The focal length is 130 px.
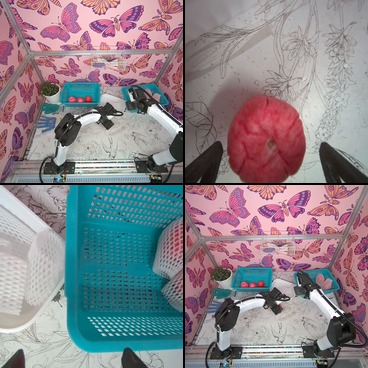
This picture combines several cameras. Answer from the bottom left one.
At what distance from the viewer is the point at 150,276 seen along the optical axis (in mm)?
335

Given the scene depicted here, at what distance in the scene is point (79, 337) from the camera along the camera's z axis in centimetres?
15.7

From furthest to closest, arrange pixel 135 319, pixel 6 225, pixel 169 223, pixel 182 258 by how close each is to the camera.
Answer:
pixel 169 223
pixel 182 258
pixel 135 319
pixel 6 225

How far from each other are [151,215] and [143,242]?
0.187ft

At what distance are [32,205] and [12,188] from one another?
0.174 ft

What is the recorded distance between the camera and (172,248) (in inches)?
11.81

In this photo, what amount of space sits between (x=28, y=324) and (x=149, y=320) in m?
0.23

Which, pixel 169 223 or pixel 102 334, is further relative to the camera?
pixel 169 223

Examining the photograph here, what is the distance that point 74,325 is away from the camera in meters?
0.16

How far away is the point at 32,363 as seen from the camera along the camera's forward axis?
0.729 ft

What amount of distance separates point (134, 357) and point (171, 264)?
26.2 cm

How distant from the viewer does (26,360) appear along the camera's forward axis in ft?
0.72

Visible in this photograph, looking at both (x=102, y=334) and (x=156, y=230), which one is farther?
(x=156, y=230)

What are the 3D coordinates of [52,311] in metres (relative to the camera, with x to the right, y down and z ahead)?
(-0.079, 0.065, 0.251)

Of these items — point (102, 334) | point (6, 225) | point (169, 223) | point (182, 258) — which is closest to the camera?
point (102, 334)

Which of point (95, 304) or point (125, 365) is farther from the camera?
point (95, 304)

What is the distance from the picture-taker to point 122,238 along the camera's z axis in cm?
33.2

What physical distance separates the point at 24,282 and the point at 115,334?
144mm

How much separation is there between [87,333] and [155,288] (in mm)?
224

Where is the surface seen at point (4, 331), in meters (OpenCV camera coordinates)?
(-0.121, 0.071, 0.164)

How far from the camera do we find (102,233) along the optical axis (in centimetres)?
31.6

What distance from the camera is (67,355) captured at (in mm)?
245

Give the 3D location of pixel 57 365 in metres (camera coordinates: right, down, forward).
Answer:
(-0.065, 0.156, 0.236)
